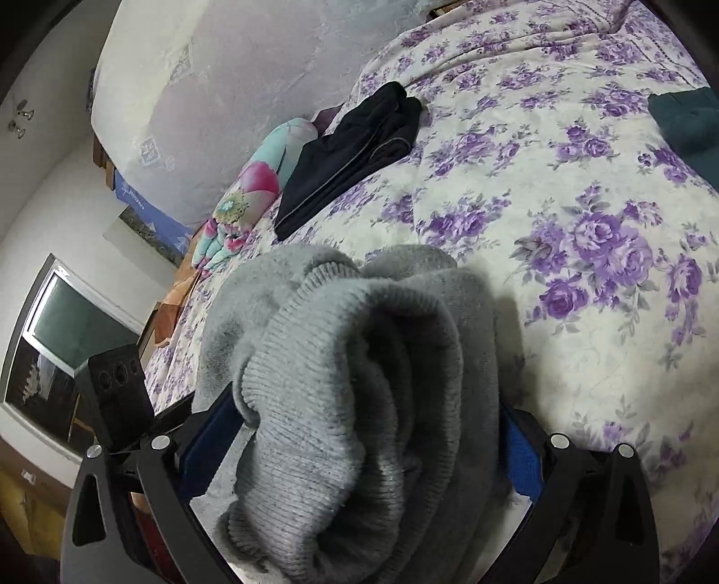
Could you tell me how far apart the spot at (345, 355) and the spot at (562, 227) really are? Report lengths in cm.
roughly 12.0 centimeters

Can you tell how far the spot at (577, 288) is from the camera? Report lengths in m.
Its depth is about 0.087 meters.

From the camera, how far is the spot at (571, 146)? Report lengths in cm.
It's 11.9 centimeters away.

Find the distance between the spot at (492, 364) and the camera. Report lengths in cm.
The spot at (492, 364) sits about 8.7 centimeters away.

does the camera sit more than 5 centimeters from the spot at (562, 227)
Yes

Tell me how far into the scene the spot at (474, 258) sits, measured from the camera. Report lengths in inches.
Its depth is about 5.4 inches.

